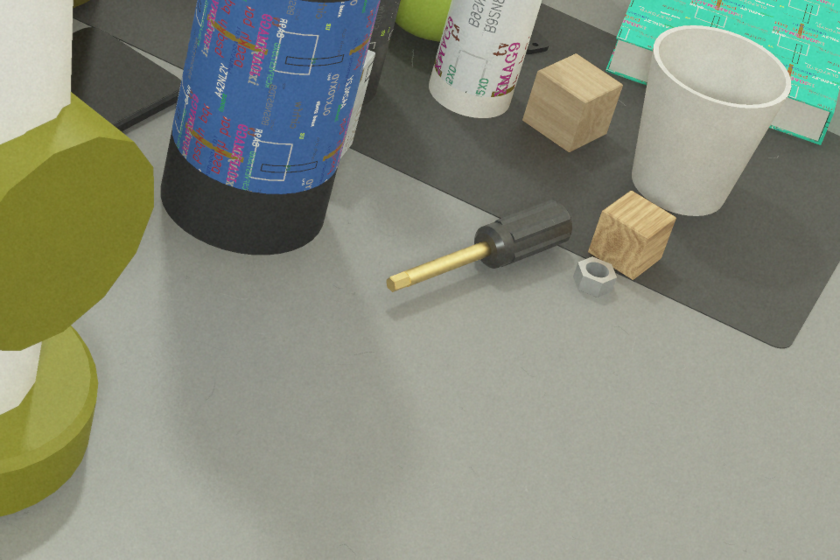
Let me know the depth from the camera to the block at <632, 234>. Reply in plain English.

Looks like 1.23 m.

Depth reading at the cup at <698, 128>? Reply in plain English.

Close to 1.25 m.

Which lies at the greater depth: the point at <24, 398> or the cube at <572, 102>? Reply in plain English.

Looks like the cube at <572, 102>.

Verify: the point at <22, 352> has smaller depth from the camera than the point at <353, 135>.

yes

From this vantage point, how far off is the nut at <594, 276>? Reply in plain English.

Roughly 1.22 m from the viewpoint.

